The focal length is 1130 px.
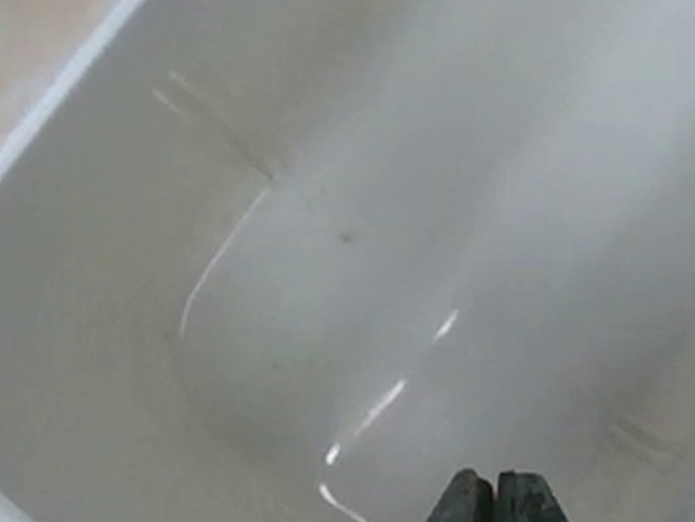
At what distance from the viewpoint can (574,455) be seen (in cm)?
21.6

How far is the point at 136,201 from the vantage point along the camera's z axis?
0.217 meters

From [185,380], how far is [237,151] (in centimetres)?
4.6

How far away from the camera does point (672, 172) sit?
0.719ft

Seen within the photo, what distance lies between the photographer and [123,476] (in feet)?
0.689

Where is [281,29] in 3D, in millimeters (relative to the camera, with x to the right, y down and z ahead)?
(-12, -44, 226)

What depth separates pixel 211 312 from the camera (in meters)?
0.231

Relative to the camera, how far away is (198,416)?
228mm

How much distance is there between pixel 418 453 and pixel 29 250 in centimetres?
8.3

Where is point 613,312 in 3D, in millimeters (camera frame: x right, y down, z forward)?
(53, 10, 218)

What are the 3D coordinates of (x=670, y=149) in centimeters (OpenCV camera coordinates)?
(6.5, -2.2, 22.0)

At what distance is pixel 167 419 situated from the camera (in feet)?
0.731

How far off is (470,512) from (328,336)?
0.106 meters

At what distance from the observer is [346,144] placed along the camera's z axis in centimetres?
23.0

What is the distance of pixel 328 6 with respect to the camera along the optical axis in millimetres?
229

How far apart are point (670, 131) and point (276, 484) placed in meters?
0.105

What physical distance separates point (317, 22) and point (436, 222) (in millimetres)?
46

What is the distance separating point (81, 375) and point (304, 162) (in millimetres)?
60
